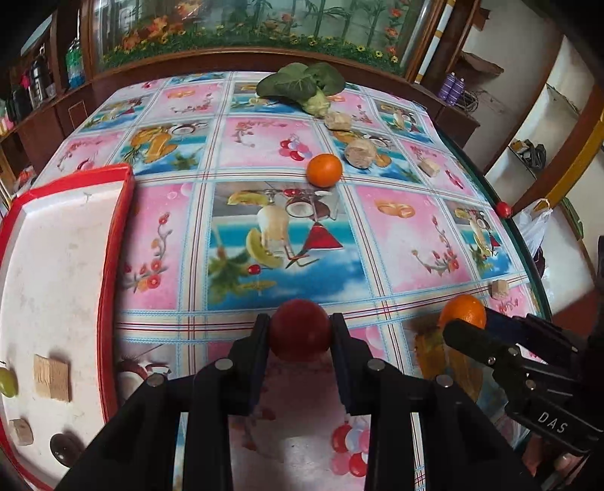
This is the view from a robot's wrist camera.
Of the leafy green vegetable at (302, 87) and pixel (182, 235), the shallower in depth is pixel (182, 235).
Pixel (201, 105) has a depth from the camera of 290 millimeters.
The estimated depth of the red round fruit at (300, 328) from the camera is 100 millimeters.
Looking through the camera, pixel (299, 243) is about 185 millimeters away.
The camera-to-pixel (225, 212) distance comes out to 187 millimeters.
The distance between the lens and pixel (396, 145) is 323 millimeters.
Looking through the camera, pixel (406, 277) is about 189 millimeters away.
